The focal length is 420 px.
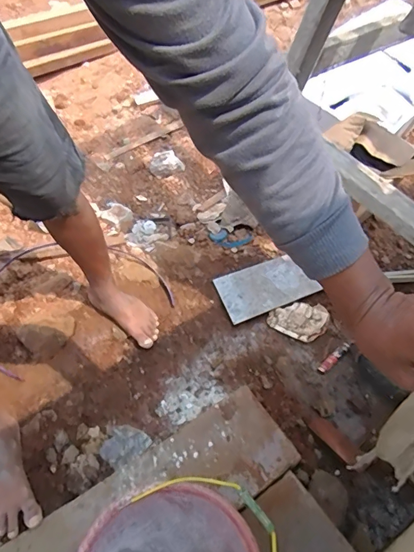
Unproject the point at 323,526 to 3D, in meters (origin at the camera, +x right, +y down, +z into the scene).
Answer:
(0.219, 0.472, 0.789)

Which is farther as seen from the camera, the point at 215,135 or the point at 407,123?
the point at 407,123

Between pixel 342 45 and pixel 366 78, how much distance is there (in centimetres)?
85.6

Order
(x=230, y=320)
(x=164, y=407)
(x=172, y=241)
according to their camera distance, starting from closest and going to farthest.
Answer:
(x=164, y=407) → (x=230, y=320) → (x=172, y=241)

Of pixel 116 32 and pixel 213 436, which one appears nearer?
pixel 116 32

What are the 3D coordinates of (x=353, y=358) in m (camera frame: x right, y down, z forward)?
(0.385, 0.217, 1.102)

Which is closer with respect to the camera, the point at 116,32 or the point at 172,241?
the point at 116,32

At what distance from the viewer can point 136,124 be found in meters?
1.587

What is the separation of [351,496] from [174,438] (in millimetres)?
415

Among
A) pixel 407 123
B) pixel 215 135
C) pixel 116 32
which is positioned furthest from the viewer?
pixel 407 123

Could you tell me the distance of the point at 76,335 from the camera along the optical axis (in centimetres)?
104.8

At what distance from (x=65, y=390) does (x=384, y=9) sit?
240.7cm

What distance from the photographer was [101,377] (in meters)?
1.018

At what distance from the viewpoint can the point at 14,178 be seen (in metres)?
0.658

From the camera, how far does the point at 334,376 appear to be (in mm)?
1108

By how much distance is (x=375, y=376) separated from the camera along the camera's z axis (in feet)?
3.364

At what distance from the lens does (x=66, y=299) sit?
3.660 ft

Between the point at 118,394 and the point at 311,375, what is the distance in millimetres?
495

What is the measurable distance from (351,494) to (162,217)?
918 millimetres

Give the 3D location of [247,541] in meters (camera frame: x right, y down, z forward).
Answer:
(0.063, 0.413, 0.653)

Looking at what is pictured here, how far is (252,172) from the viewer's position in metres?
0.337

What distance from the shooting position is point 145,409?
101.0 cm

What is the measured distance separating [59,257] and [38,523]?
27.09 inches
